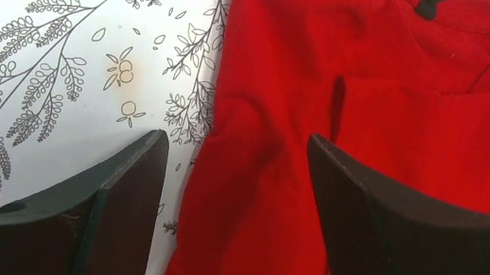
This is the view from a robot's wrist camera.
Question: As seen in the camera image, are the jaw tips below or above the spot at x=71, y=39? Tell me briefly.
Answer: The jaw tips appear below the spot at x=71, y=39 in the camera image.

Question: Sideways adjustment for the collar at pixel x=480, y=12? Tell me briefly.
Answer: About 159 mm right.

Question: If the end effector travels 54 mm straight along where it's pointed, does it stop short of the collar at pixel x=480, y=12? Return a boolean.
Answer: True

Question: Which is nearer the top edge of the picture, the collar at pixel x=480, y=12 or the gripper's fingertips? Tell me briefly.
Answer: The collar at pixel x=480, y=12 is nearer the top of the picture than the gripper's fingertips.

